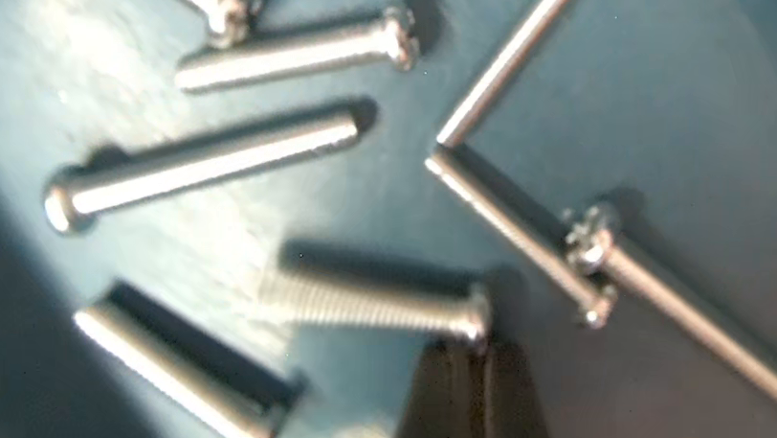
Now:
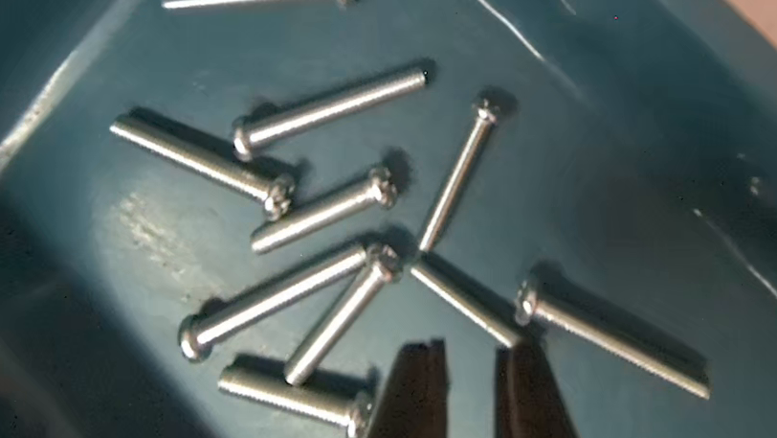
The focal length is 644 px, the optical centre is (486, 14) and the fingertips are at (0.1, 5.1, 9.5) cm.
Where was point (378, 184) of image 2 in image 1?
[394, 31]
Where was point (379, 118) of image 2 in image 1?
out of view
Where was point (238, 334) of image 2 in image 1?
[141, 208]
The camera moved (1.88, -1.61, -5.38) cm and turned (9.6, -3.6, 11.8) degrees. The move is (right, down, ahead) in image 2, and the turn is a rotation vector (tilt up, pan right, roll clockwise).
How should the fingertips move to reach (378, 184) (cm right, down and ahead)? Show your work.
Match in image 1: (394, 31)
Lens distortion: small
Without the rotation = (394, 31) rotated by (-9.6, 3.6, -11.8) degrees = (450, 154)
Shift in x = 450 − 378 = 72 px
Pixels from centre = 450 − 486 = -36 px
Depth = (focal length × move right − pixels from centre × move ahead) / shift = (644 × 1.88 − (-36) × (-5.38)) / 72 = (1210.72 − 193.68) / 72 = 1017.04 / 72 = 14.1 cm
Right of the camera ≈ -2.4 cm
Down from the camera ≈ 3.5 cm
From the fingertips = (right, down, depth) − fingertips = (-2.4, 3.5, 14.1) − (0.1, 5.1, 9.5) = (-2.5, -1.6, 4.6) cm
Would the fingertips close on that exact spot? no
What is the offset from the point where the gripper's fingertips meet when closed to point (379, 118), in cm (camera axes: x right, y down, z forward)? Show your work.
Match in image 1: out of view, so can't triangulate
Depth ≈ 14.4 cm
Right of the camera = (x − centre x) × depth / focal length = (379 − 486) × 14.4 / 644 = -2.4 cm
Down from the camera = (y − centre y) × depth / focal length = (118 − 14) × 14.4 / 644 = 2.3 cm
From the fingertips = (right, down, depth) − fingertips = (-2.4, 2.3, 14.4) − (0.1, 5.1, 9.5) = (-2.5, -2.8, 4.9) cm
Would the fingertips close on that exact spot? no
